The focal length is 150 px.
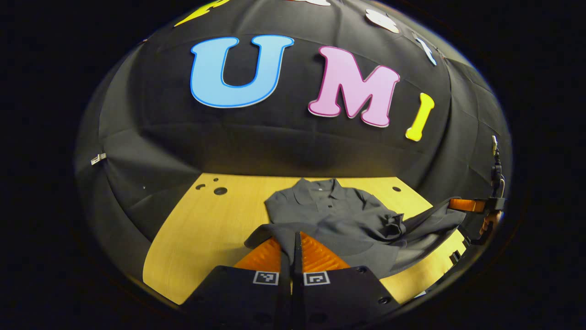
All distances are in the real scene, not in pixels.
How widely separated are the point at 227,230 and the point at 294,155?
38.6cm

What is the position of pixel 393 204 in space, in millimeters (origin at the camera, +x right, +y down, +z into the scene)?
(467, 189, 541)

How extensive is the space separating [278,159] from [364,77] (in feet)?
1.610

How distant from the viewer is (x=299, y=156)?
0.575 meters

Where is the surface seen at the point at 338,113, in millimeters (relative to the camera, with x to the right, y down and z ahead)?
(159, -214, 460)

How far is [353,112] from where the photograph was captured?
462 mm

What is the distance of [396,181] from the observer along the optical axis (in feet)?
2.377

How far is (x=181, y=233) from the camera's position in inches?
11.40

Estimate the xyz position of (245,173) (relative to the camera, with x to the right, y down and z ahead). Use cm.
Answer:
(-20.6, 2.9, 61.7)

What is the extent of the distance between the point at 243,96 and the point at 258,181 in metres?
0.388

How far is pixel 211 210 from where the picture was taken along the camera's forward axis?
417mm

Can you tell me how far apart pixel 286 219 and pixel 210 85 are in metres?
0.523

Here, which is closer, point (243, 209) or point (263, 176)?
point (243, 209)

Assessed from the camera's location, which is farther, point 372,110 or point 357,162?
point 357,162

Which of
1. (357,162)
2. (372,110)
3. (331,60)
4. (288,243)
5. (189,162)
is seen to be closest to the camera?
(288,243)

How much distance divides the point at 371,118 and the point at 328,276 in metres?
0.584

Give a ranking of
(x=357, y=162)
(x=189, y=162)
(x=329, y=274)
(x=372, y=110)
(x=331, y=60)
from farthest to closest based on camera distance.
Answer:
(x=357, y=162) > (x=189, y=162) > (x=372, y=110) > (x=331, y=60) > (x=329, y=274)

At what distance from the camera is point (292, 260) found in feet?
0.290

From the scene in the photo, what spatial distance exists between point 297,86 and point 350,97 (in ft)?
0.623

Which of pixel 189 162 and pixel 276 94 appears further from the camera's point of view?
pixel 189 162

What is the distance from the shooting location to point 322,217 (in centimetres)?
42.2

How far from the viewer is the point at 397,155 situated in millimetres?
629

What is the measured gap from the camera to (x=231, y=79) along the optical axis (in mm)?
340
